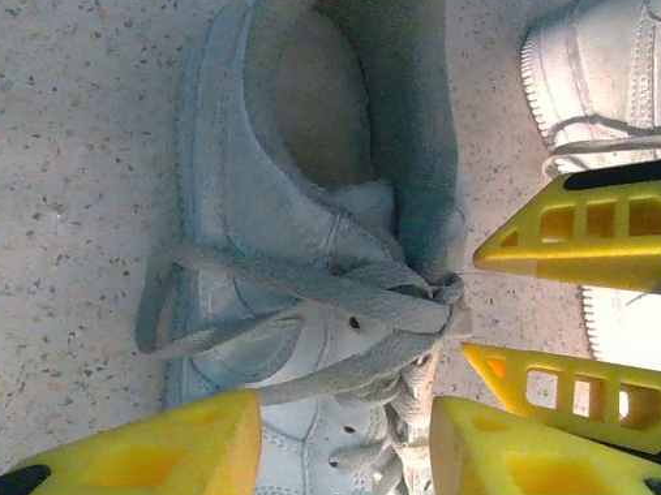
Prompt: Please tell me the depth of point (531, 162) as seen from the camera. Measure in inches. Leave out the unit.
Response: 12.0

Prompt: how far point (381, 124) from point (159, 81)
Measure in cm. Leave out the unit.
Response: 10.0

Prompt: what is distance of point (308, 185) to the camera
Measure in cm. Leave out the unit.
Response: 14.0

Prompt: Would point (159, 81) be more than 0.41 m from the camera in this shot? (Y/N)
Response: N

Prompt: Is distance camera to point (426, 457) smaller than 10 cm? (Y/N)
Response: N

